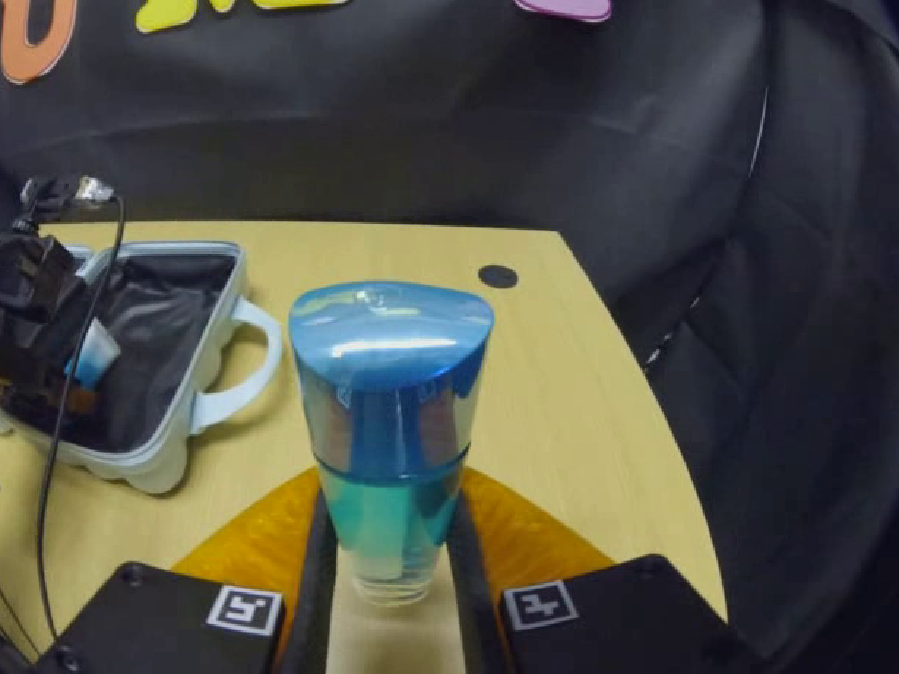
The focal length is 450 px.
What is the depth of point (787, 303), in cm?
56.6
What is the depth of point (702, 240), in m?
0.724
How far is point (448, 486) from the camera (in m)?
0.100
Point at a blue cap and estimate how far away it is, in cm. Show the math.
Position in the image: (391, 337)
Opposite edges: (300, 380), (477, 380)
Size in the image = 477 - 300 = 177 px
Real size ≈ 3.4 cm
Distance from the camera = focal length · real size / size in the image = 450 · 3.4 / 177 = 8.6 cm
